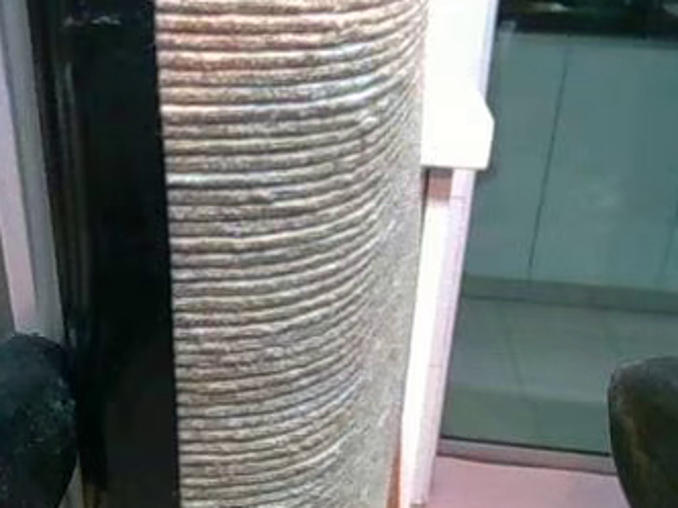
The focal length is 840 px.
The beige cloth @ (295, 225) lies at a distance from the spot at pixel (162, 64) of about 2 cm.
The beige cloth @ (295, 225) sits 9 cm from the camera.
The distance between the lens and the spot at pixel (248, 460) is 9 cm.
Judging by eye, the spot at pixel (197, 317) is 9 cm from the camera.
